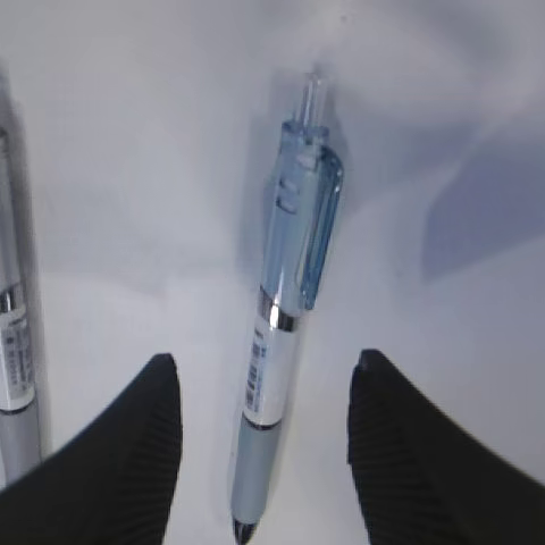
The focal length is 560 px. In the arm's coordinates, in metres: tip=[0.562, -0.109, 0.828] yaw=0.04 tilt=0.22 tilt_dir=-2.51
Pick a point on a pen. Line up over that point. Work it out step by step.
Pen: pixel (307, 170)
Where the gripper would land: (275, 304)
Error right in the image: about 0.005 m
Error up in the image: about 0.034 m
Image right, in the arm's axes = (cos(yaw), sin(yaw)) = (cos(0.04), sin(0.04)) = (0.999, 0.040)
Image up, in the arm's axes = (-sin(yaw), cos(yaw)) = (-0.040, 0.999)
Move = error right * image right + error up * image up = 0.005 * (0.999, 0.040) + 0.034 * (-0.040, 0.999) = (0.004, 0.034) m
Goal = tip + move = (0.562, -0.109) + (0.004, 0.034) = (0.566, -0.075) m
Length of the move = sqrt(0.004^2 + 0.034^2) = 0.034 m
Lined up before the move (within 0.02 m)? 0.034 >= 0.02, so no
